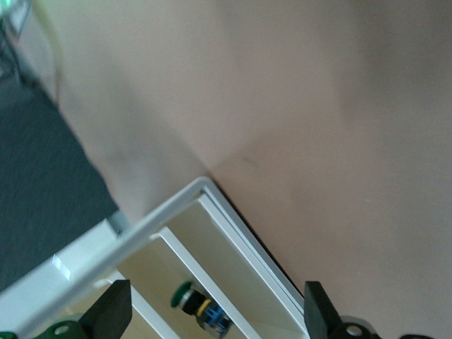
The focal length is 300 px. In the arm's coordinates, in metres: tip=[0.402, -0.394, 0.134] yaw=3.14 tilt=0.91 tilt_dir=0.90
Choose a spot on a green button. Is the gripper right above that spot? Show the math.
Green button: at (194, 302)
Where the gripper would land: (330, 165)
Offset right in the image ≈ -0.085 m
Offset up in the image ≈ -0.184 m
Image right, in the arm's axes = (cos(yaw), sin(yaw)) = (cos(3.14), sin(3.14)) = (-1.000, 0.002)
Image up, in the arm's axes = (-sin(yaw), cos(yaw)) = (-0.002, -1.000)
Move = offset right × image right + offset up × image up = -0.085 × (-1.000, 0.002) + (-0.184) × (-0.002, -1.000) = (0.085, 0.184) m
Target = tip + move = (0.402, -0.394) + (0.085, 0.184) = (0.487, -0.210) m
Distance to move = √(0.085² + 0.184²) = 0.203 m
Lined up (within 0.02 m)? 0.203 ≥ 0.02, so no
